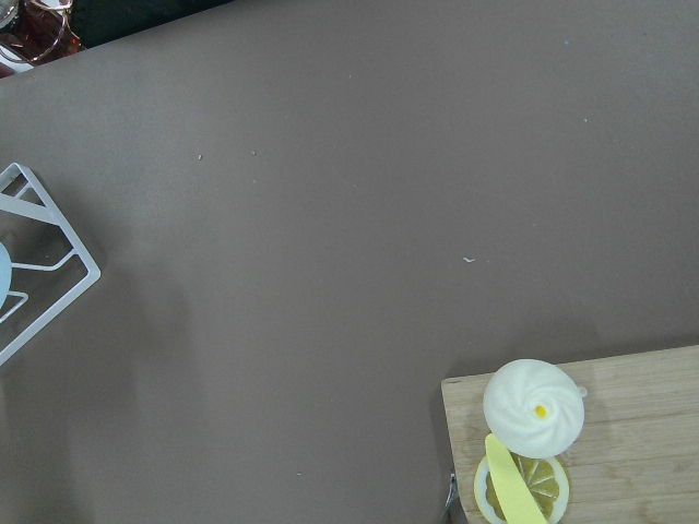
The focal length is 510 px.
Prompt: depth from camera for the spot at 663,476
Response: 12.4 inches

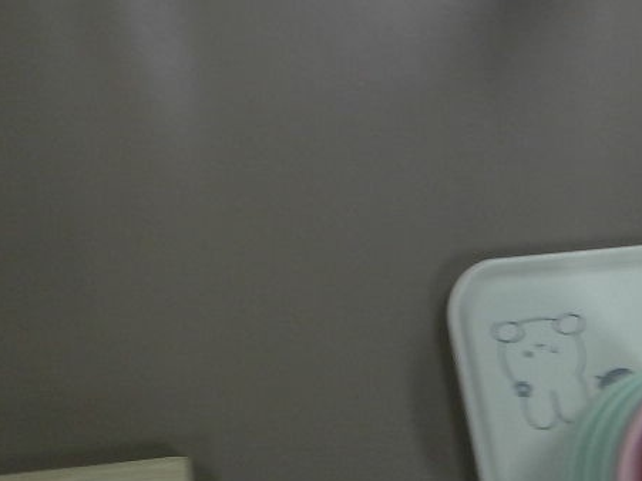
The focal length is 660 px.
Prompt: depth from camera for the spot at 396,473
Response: 14.3 inches

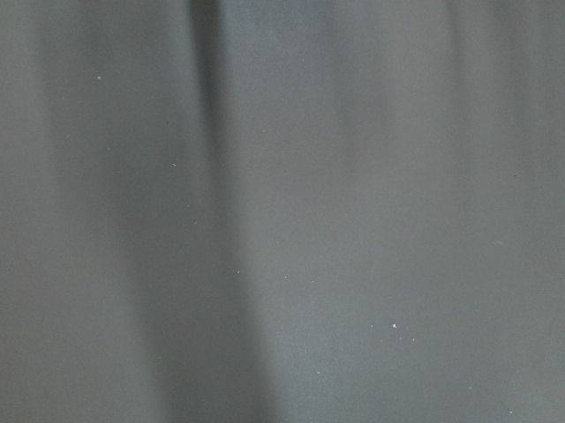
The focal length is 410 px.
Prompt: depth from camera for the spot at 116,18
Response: 12.9 inches

